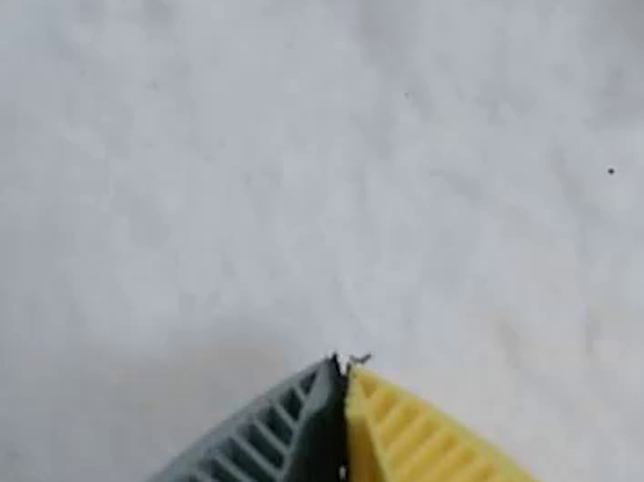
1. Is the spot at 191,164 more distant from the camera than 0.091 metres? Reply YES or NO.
YES
